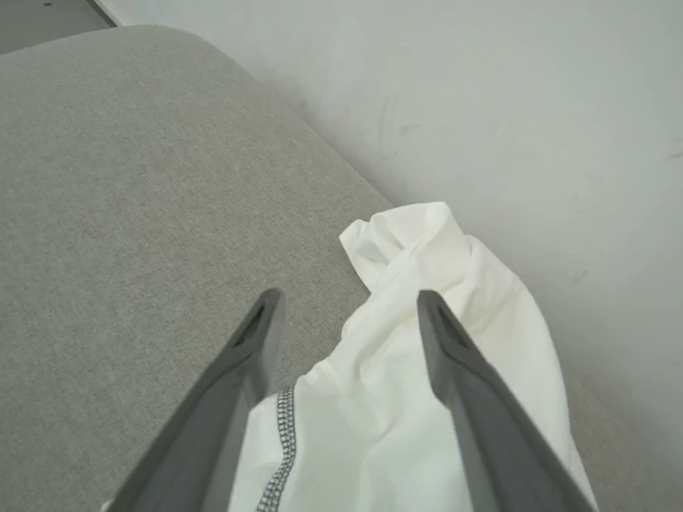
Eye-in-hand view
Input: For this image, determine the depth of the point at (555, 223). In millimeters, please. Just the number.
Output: 294
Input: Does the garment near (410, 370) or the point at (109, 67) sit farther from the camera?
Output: point at (109, 67)
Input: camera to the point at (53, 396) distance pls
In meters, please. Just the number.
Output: 0.174
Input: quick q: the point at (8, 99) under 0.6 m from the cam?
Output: Yep.
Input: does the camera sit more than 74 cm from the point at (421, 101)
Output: Nope.
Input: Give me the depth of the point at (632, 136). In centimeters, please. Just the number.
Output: 21.9
